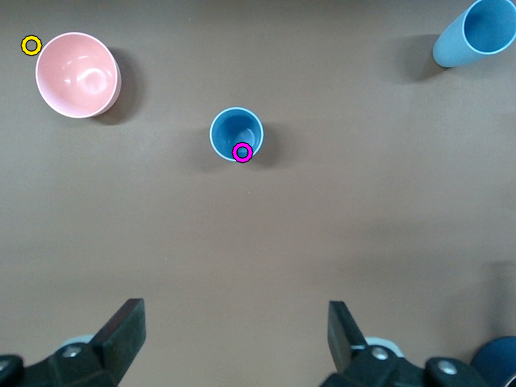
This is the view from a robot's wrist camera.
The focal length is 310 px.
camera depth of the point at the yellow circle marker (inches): 22
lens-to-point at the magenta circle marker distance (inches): 22
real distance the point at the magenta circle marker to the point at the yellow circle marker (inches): 17
